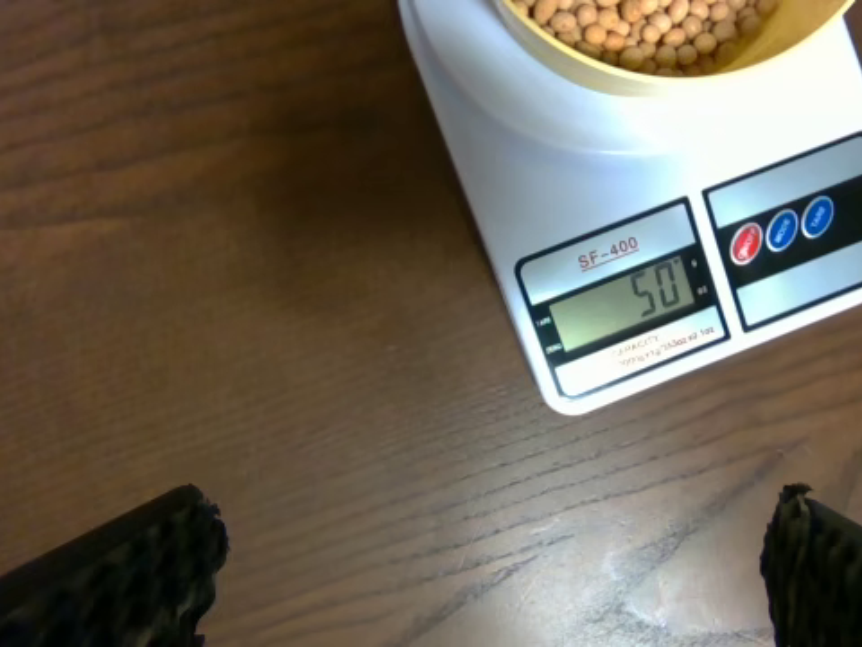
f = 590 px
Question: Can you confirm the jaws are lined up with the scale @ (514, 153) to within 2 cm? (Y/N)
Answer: N

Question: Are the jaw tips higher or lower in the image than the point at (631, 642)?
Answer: higher

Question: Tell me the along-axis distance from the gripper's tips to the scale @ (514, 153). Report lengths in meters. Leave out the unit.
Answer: 0.139

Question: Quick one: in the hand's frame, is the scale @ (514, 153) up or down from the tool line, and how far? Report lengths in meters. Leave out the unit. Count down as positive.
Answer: -0.036

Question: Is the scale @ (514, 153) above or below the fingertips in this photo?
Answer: above

